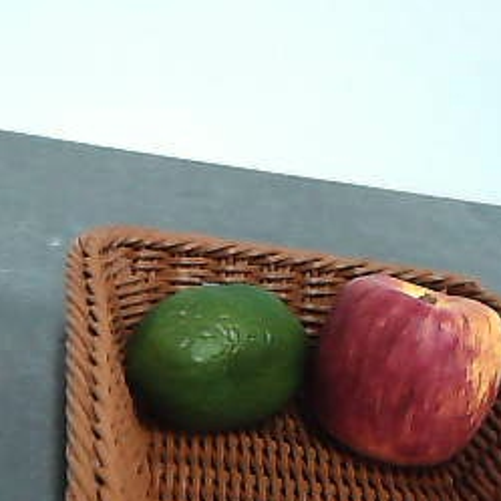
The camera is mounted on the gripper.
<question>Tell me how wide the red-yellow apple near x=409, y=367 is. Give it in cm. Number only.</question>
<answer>6.7</answer>
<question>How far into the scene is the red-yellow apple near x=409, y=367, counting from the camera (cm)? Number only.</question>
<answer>33.7</answer>
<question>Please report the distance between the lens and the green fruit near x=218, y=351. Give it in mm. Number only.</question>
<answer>339</answer>
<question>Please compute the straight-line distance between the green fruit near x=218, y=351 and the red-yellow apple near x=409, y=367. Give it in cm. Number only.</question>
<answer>7.0</answer>
